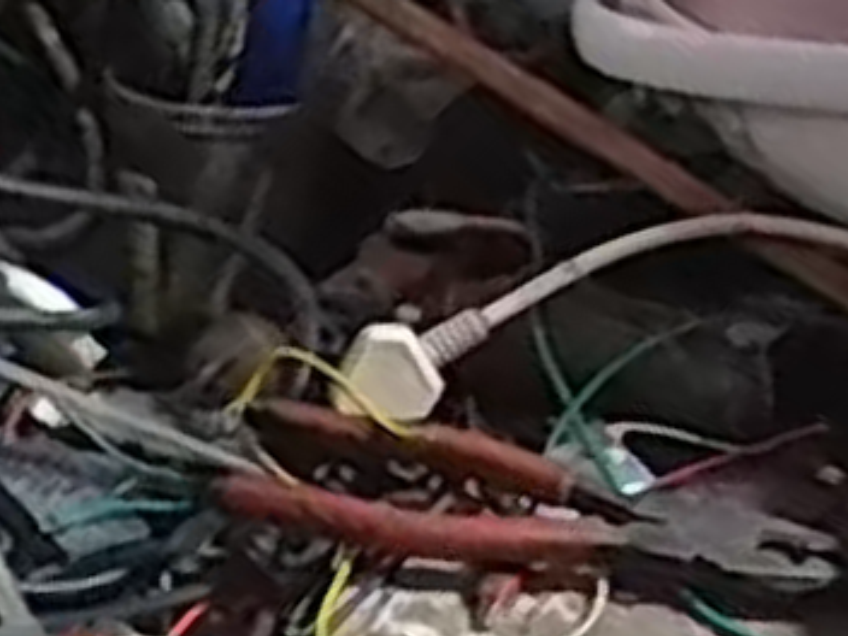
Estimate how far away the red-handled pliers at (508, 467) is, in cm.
56.3
